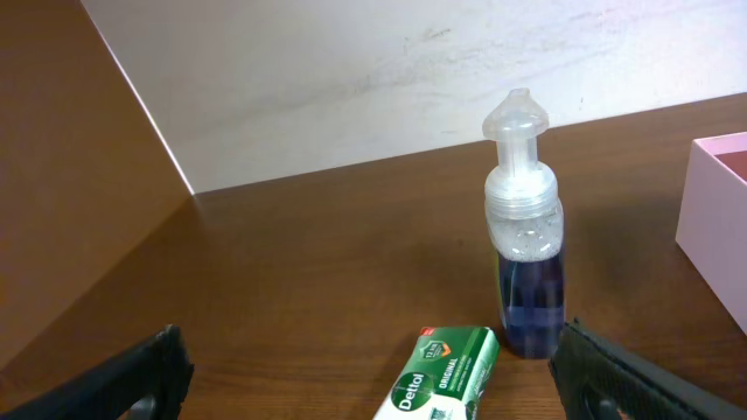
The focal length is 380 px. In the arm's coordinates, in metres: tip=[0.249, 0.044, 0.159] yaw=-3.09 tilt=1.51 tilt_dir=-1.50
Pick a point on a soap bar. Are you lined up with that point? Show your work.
Soap bar: at (437, 391)
Going straight down, the gripper lands: below the image
Error right in the image ≈ 0.004 m
Error up in the image ≈ 0.072 m
Image right, in the arm's axes = (cos(yaw), sin(yaw)) = (cos(-3.09), sin(-3.09)) = (-0.999, -0.052)
Image up, in the arm's axes = (-sin(yaw), cos(yaw)) = (0.052, -0.999)
Move = error right × image right + error up × image up = 0.004 × (-0.999, -0.052) + 0.072 × (0.052, -0.999) = (0.000, -0.072) m
New position = tip + move = (0.249, 0.044) + (0.000, -0.072) = (0.249, -0.028) m
Length of the move = √(0.000² + (-0.072)²) = 0.072 m
Lined up (within 0.02 m)? 0.072 ≥ 0.02, so no
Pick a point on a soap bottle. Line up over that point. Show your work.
Soap bottle: at (522, 202)
Going straight down, the gripper lands: below the image
Error right in the image ≈ 0.075 m
Error up in the image ≈ 0.124 m
Image right, in the arm's axes = (cos(yaw), sin(yaw)) = (cos(-3.09), sin(-3.09)) = (-0.999, -0.052)
Image up, in the arm's axes = (-sin(yaw), cos(yaw)) = (0.052, -0.999)
Move = error right × image right + error up × image up = 0.075 × (-0.999, -0.052) + 0.124 × (0.052, -0.999) = (-0.068, -0.128) m
New position = tip + move = (0.249, 0.044) + (-0.068, -0.128) = (0.181, -0.084) m
Length of the move = √((-0.068)² + (-0.128)²) = 0.145 m
Lined up before the move (within 0.02 m)? 0.145 ≥ 0.02, so no
